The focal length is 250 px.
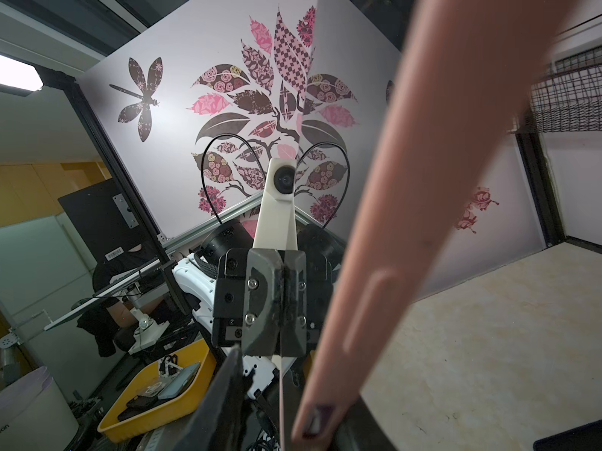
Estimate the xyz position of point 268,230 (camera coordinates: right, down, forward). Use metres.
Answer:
(-0.028, 0.003, 0.207)

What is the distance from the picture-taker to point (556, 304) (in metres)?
0.569

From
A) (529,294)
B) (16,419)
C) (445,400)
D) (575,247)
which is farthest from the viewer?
(16,419)

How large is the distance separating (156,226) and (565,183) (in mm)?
1094

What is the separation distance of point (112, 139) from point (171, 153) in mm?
174

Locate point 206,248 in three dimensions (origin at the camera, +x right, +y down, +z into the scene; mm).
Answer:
(-106, 24, 274)

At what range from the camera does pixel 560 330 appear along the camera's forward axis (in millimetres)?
521

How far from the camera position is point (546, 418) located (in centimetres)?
42.0

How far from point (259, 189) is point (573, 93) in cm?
70.9

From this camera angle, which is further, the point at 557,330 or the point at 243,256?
the point at 557,330

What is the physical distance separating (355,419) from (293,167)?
0.527ft

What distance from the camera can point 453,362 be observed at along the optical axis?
0.549m

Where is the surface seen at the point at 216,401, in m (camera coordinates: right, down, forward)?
(-0.023, 0.044, 0.067)

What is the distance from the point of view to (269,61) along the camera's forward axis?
0.641 m

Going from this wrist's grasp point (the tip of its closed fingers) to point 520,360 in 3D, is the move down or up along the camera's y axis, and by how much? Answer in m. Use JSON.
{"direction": "down", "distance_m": 0.179}

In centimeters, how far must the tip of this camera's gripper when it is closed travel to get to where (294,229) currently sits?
12.2

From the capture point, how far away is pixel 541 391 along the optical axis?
0.450 metres

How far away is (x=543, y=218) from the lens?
745 mm

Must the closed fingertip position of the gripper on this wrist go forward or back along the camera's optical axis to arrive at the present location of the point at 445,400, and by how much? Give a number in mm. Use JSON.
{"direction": "forward", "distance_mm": 398}

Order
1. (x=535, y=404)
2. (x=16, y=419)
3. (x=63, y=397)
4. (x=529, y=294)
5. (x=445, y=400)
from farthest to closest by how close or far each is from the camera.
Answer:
1. (x=63, y=397)
2. (x=16, y=419)
3. (x=529, y=294)
4. (x=445, y=400)
5. (x=535, y=404)

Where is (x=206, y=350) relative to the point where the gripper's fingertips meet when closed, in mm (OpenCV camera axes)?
(-326, 364, 784)

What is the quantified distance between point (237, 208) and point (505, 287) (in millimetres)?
696

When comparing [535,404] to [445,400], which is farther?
[445,400]

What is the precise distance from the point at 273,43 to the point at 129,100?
41.9cm

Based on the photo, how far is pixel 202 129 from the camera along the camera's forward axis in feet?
2.214

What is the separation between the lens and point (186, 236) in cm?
72.8
